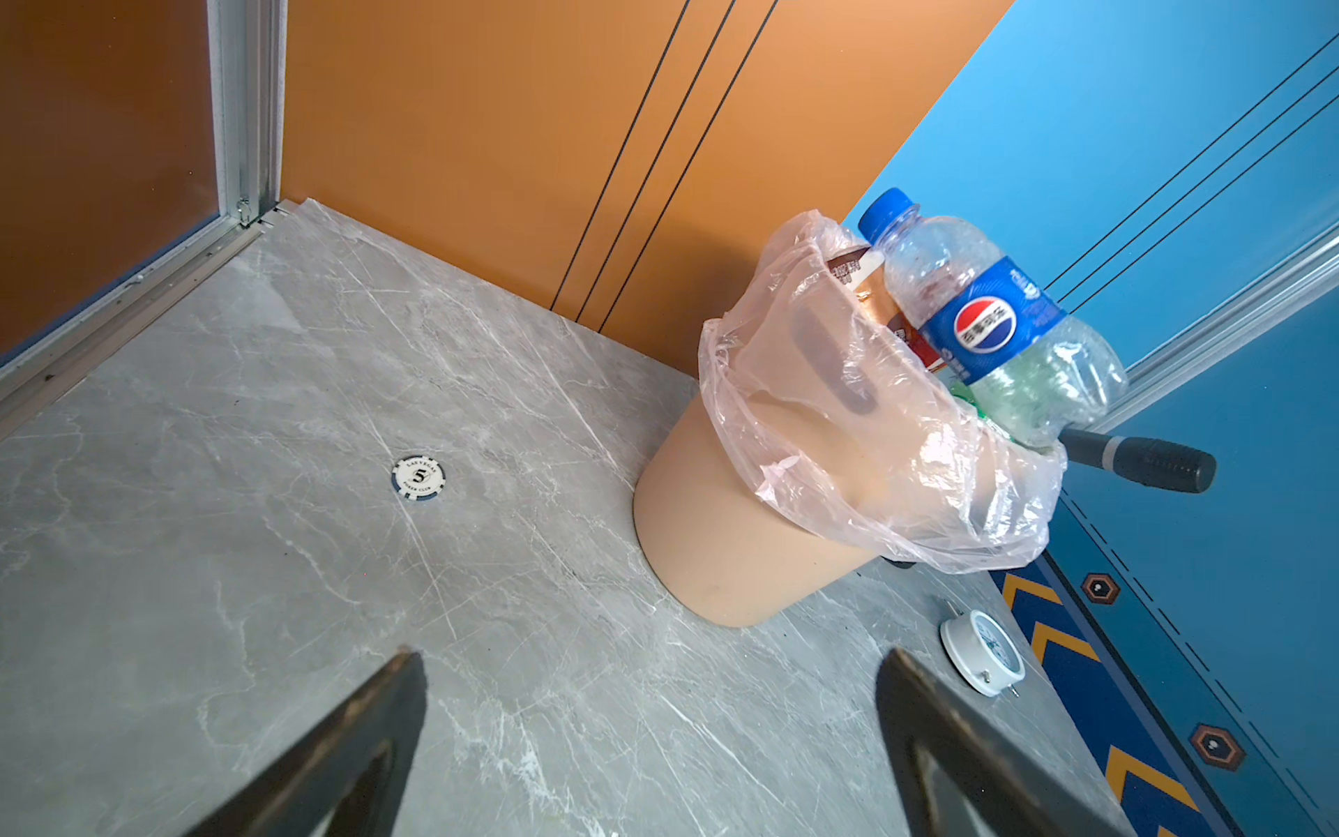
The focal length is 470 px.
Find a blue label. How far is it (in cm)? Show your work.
Pixel: (997, 318)
Opposite edges: (964, 290), (1018, 353)
Span in pixels = √((1018 - 964)² + (353 - 290)²) = 83 px
Physical span ≈ 4.6 cm
Depth = focal length × physical span / span in pixels = 470 × 4.6 / 83 = 26.0 cm
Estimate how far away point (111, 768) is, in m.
0.219
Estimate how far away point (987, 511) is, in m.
0.248
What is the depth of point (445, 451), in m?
0.413
